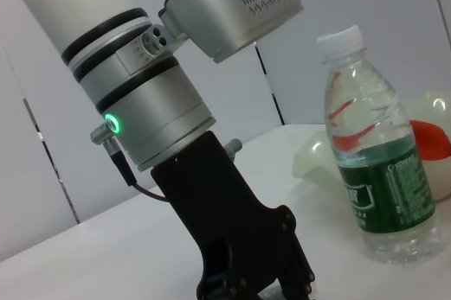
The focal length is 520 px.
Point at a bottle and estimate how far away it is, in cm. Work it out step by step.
Location: (370, 133)
Edges: (337, 32), (412, 261)
Span in the image = sqrt((412 - 337)^2 + (261 - 32)^2) = 241 px
Physical span: about 17.7 cm
Depth = focal length * physical span / span in the image = 520 * 17.7 / 241 = 38.2 cm
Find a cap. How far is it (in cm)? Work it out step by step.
Location: (344, 42)
Edges: (323, 49), (361, 37)
Span in the image = sqrt((361 - 323)^2 + (49 - 37)^2) = 40 px
Physical span: about 2.7 cm
Depth = focal length * physical span / span in the image = 520 * 2.7 / 40 = 35.1 cm
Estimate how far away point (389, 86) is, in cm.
38.0
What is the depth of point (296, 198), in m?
0.593
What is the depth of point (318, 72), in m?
0.829
